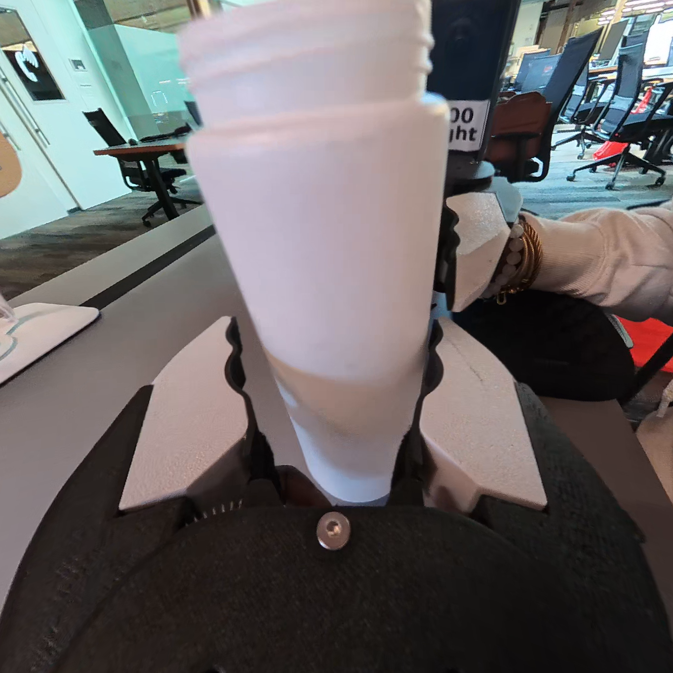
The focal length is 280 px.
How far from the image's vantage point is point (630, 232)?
247mm

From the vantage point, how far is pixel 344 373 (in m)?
0.10

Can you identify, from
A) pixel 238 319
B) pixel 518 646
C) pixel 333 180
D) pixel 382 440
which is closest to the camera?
pixel 518 646

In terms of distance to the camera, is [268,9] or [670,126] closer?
[268,9]

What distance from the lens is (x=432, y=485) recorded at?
7.0 cm

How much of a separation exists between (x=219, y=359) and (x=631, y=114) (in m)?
3.98

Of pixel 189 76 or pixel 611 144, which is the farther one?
pixel 611 144

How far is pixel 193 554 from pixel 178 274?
1.579 feet

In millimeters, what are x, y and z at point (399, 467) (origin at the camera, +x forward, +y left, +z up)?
(156, -35, -72)

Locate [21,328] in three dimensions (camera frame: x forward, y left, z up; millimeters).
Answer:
(360, 401, 10)

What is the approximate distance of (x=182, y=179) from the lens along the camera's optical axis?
490.8 centimetres

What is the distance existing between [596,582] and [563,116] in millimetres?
5154

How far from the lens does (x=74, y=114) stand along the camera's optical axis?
378.0 cm

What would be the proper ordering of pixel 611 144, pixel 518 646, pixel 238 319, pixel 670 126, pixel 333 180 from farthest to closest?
pixel 611 144
pixel 670 126
pixel 238 319
pixel 333 180
pixel 518 646

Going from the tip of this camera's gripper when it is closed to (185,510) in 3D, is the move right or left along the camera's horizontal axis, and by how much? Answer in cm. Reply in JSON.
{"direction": "left", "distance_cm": 3.0}

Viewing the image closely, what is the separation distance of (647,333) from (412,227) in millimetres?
1459

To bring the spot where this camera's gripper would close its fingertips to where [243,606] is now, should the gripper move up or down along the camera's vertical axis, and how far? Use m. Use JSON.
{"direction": "down", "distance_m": 0.049}

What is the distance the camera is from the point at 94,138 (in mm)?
4025

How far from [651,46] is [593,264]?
226.53 inches

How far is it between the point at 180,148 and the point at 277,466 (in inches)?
94.70

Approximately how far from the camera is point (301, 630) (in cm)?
3.9

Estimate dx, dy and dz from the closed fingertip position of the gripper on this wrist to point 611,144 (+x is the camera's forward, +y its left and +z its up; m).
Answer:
(2.700, -2.766, 1.923)

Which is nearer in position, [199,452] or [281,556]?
[281,556]

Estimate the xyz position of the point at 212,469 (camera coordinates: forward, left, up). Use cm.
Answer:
(6.3, 2.8, -3.0)

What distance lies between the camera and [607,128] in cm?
251.0

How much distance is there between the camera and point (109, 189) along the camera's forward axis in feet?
14.01

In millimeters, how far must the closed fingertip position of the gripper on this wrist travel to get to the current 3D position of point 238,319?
222
